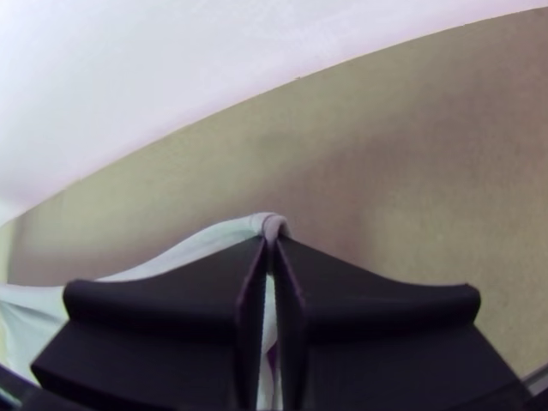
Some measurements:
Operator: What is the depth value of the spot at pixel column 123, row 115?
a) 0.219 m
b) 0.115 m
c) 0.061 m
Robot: a) 0.219 m
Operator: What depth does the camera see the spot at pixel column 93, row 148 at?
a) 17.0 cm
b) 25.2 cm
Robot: b) 25.2 cm
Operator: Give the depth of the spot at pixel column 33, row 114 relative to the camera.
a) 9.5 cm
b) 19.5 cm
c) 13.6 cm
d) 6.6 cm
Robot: b) 19.5 cm
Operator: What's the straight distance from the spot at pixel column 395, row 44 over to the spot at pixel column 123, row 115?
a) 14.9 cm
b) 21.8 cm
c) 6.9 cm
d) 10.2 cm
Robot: b) 21.8 cm
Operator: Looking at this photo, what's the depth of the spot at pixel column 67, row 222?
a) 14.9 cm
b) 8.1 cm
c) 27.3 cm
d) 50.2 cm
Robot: c) 27.3 cm
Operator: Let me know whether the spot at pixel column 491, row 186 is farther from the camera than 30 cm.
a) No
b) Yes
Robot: a) No
